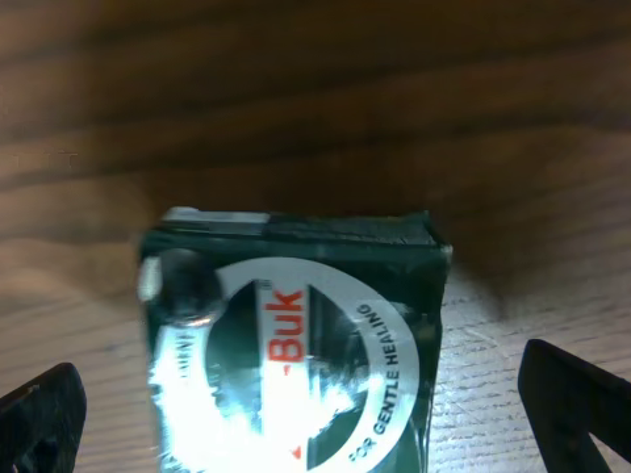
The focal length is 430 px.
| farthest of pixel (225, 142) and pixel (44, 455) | pixel (225, 142) |
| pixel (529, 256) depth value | 106 mm |
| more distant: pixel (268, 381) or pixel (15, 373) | pixel (15, 373) |
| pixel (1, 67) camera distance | 98 mm |
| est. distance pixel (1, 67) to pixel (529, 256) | 136 mm |
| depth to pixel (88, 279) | 112 mm |
